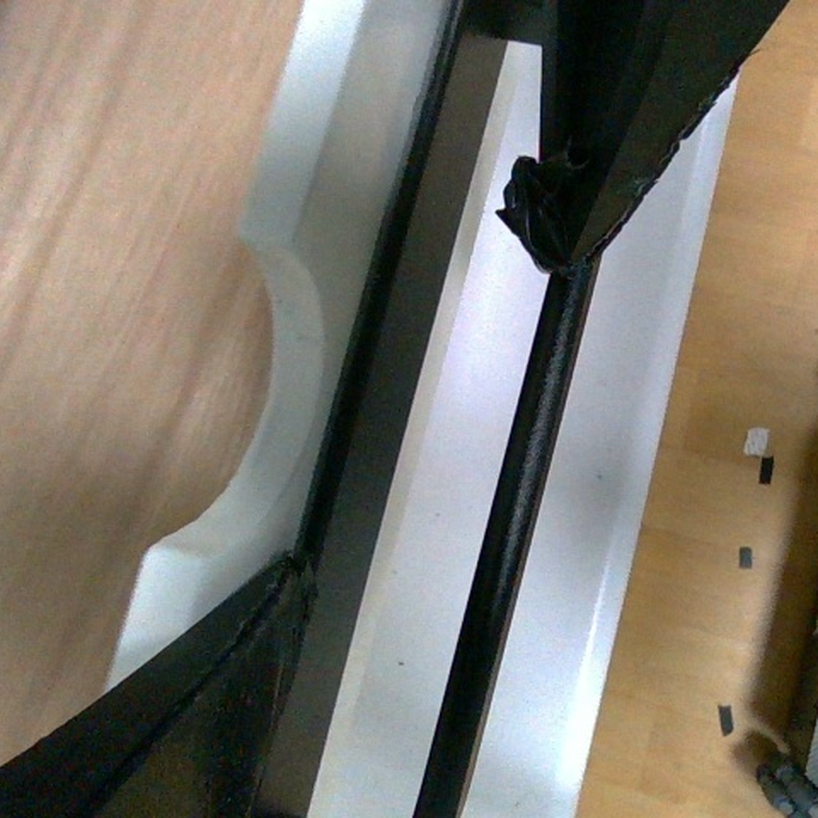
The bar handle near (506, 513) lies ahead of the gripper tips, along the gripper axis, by 0.015 m.
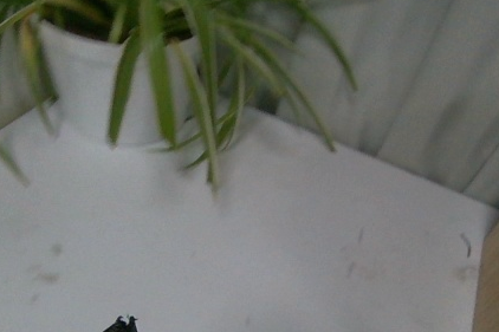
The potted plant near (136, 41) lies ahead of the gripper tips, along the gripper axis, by 0.322 m.
